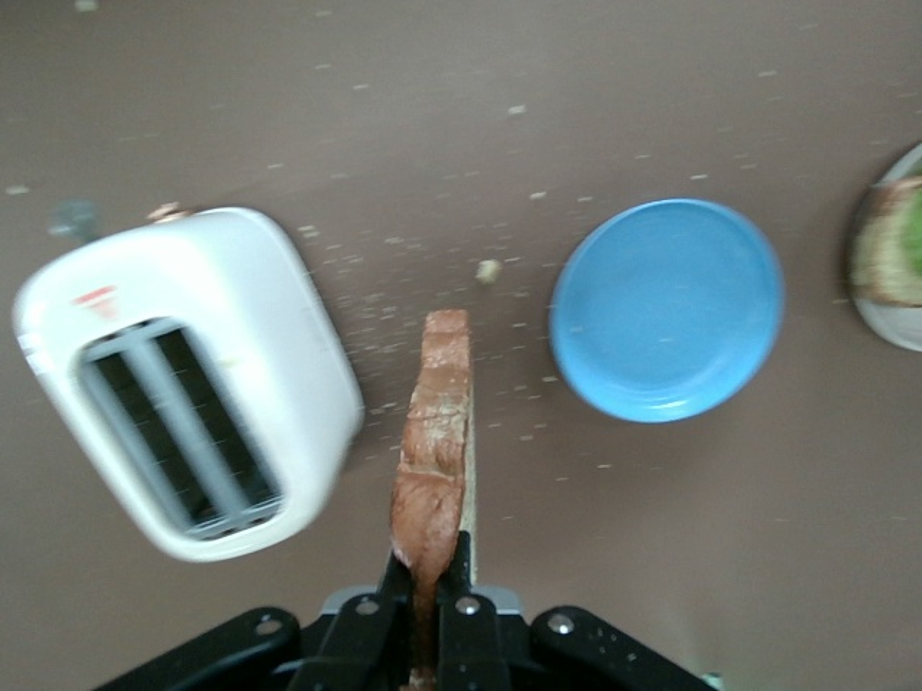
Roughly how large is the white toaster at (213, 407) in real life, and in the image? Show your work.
Physical span ~ 21.5 cm
Opposite edges: (125, 232), (280, 541)
Span in the image = sqrt((280 - 125)**2 + (541 - 232)**2) = 346 px
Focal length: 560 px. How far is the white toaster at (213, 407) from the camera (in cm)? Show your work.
Depth = focal length * physical span / span in the image = 560 * 21.5 / 346 = 34.8 cm
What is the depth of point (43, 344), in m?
0.323
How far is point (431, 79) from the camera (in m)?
0.437
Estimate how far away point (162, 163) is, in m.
0.449
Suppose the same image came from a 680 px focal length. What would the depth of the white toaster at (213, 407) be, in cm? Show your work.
Depth = focal length * physical span / span in the image = 680 * 21.5 / 346 = 42.3 cm
